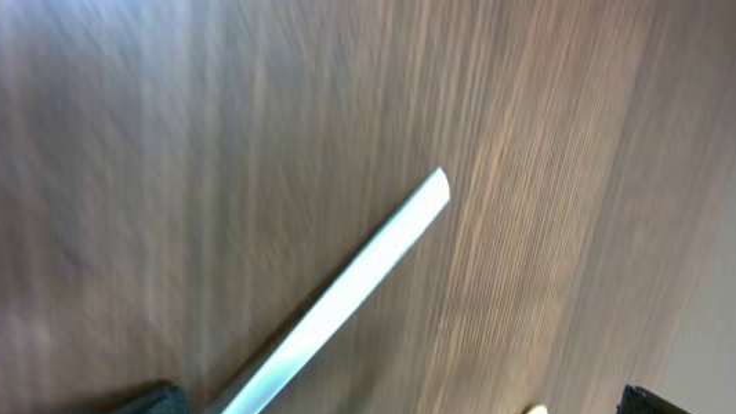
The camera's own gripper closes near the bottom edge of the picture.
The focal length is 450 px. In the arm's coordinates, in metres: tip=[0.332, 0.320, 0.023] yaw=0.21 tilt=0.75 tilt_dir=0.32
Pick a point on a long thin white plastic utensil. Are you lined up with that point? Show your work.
Long thin white plastic utensil: pixel (368, 269)
Where the gripper would land, going straight down: (306, 335)
Gap right in the image ≈ 0.021 m
Gap up in the image ≈ 0.014 m
Image right, in the arm's axes = (cos(yaw), sin(yaw)) = (cos(0.21), sin(0.21)) = (0.978, 0.208)
Image up, in the arm's axes = (-sin(yaw), cos(yaw)) = (-0.208, 0.978)
Move = gap right × image right + gap up × image up = 0.021 × (0.978, 0.208) + 0.014 × (-0.208, 0.978) = (0.018, 0.018) m
Target = tip + move = (0.332, 0.320) + (0.018, 0.018) = (0.350, 0.338) m
Distance to move = √(0.018² + 0.018²) = 0.025 m
Lined up (within 0.02 m)? 0.025 ≥ 0.02, so no
